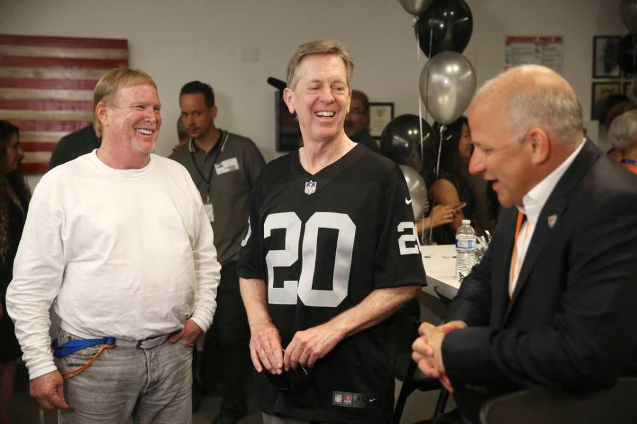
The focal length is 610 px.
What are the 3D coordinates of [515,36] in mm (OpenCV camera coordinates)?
(1801, -1608, 5566)

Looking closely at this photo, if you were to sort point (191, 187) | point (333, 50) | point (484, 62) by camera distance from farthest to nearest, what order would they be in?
point (484, 62) → point (191, 187) → point (333, 50)

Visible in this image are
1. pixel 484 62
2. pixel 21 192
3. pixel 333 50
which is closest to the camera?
pixel 333 50

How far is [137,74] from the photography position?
1.97 meters

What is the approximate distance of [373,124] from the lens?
5293 mm

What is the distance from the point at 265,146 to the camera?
5117 mm

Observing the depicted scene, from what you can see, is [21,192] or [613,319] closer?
[613,319]

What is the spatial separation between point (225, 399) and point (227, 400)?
0.02 m

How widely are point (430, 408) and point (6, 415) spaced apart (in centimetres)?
233

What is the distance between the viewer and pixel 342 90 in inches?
68.7

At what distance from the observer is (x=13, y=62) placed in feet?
15.1

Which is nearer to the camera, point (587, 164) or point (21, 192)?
point (587, 164)

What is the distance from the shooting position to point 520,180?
47.1 inches

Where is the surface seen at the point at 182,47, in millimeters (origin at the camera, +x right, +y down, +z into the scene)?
(-1094, -1321, 4898)

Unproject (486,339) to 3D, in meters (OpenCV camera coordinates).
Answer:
(0.32, 0.24, 1.16)

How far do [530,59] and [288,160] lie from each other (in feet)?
14.6

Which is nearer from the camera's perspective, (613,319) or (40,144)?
(613,319)

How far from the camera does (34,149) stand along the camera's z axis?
15.3 ft

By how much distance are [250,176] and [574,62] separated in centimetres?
355

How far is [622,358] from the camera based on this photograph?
1.08 m

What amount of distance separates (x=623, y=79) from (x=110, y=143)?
5.27 m

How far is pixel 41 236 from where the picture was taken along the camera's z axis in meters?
1.81

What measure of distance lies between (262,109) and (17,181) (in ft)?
6.85
